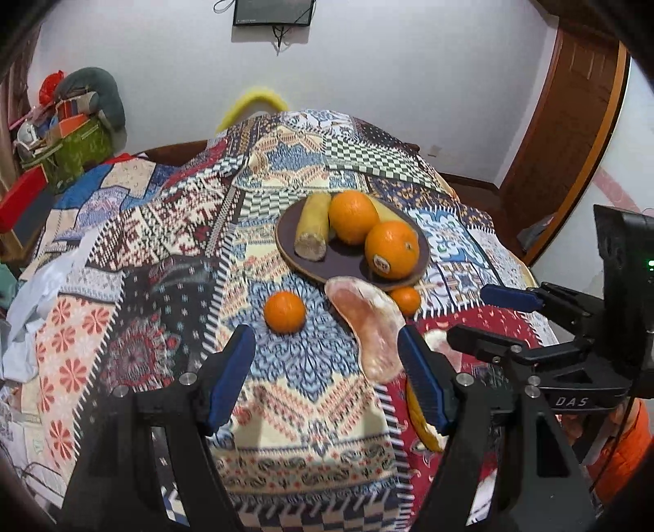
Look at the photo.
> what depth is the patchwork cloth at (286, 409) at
160 millimeters
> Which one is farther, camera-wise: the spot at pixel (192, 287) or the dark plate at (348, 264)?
The dark plate at (348, 264)
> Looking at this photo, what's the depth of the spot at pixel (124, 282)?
227 millimeters
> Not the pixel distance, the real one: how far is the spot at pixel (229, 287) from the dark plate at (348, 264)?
133 millimeters
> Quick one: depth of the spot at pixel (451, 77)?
1172 millimeters
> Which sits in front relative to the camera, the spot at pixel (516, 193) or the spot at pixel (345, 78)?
The spot at pixel (345, 78)
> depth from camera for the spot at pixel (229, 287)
237 millimeters
